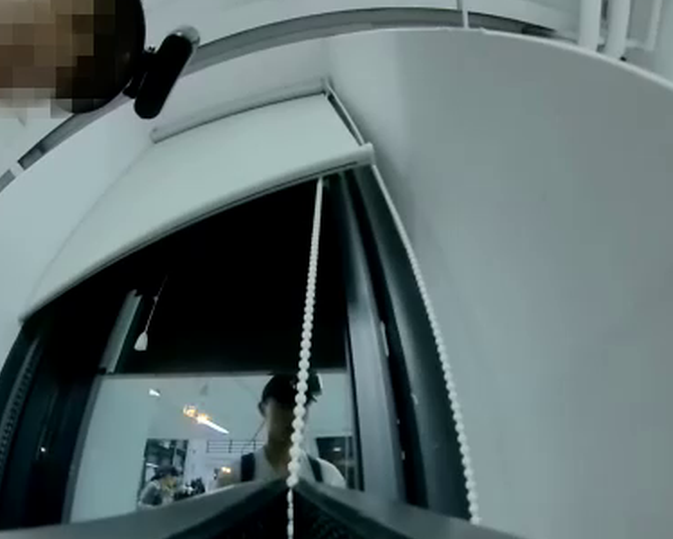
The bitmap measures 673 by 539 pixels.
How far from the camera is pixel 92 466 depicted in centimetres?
36.2

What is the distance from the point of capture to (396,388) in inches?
10.09

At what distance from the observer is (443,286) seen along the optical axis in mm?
235

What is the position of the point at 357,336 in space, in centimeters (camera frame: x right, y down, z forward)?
(2.5, 7.6, 30.4)

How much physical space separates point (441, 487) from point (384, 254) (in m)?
0.260

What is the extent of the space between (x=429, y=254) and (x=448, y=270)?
49 mm

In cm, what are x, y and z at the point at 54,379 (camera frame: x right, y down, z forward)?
(-61.4, 20.1, 37.1)

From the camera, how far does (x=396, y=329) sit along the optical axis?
10.65 inches

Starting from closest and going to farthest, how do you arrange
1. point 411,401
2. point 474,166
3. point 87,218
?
point 474,166 < point 411,401 < point 87,218

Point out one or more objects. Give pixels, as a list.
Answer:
- window [227,335]

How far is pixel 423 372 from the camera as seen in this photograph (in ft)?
0.754

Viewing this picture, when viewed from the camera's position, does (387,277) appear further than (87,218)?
No

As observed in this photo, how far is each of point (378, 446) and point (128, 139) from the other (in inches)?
50.01

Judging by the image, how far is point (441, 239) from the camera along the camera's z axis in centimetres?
22.9

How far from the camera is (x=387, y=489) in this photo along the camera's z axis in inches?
7.35

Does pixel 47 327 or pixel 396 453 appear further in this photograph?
pixel 47 327

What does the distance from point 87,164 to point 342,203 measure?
32.11 inches

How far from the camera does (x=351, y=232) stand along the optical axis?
0.437 m
